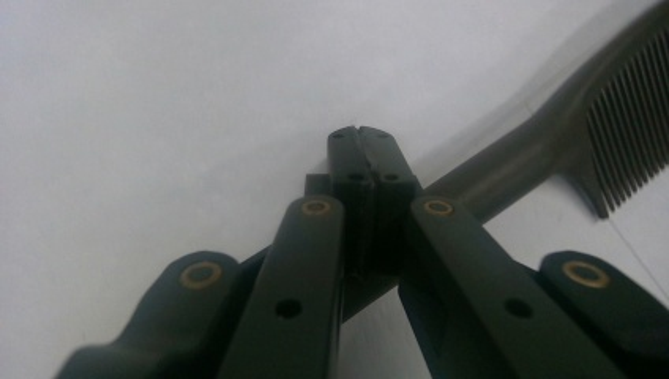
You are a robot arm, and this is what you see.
**depth of the point at column 120, row 127
A rough figure will do.**
4 inches

**Need depth of the point at column 325, row 95 from the camera. A rough figure will do.**
4 inches

**dist the point at column 138, row 248 to the point at column 496, row 226? A rough figure will do.**
4 inches

**2 inches: is the point at column 300, row 109 farther than that from the camera? Answer yes or no.**
Yes

**Estimate the real-world distance between the point at column 120, row 127 and the point at column 300, row 109. A rough figure will do.**
2 inches

**How far away from the viewer does the point at column 138, row 248 sit? A rough figure will do.**
4 inches

**Estimate the camera's range to the point at column 496, row 226. A rough figure will do.**
4 inches

**How far is the point at column 262, row 76 from where the picture was taken? A rough figure will do.**
4 inches

